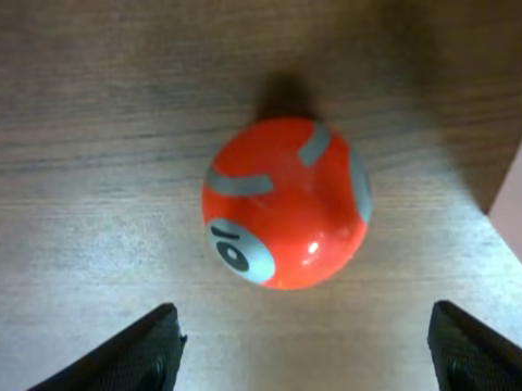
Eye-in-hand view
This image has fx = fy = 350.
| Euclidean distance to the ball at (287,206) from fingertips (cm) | 3.2 |
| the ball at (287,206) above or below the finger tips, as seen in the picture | above |
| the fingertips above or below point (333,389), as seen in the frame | above |
